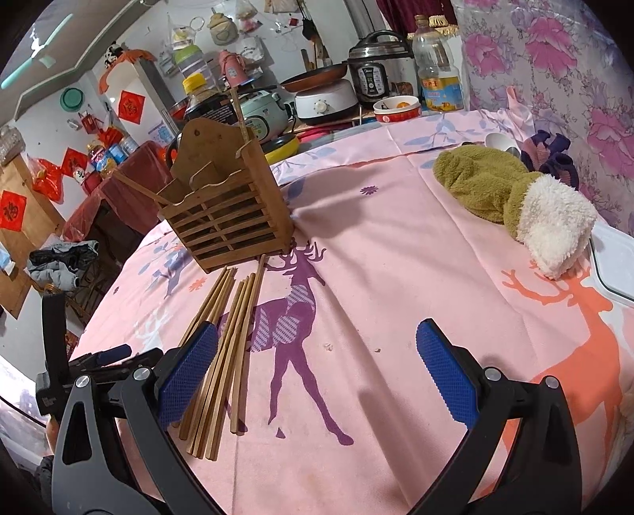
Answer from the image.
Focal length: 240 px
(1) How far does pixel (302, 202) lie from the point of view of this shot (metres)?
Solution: 0.375 metres
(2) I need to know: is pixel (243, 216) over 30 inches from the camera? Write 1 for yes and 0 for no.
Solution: 0
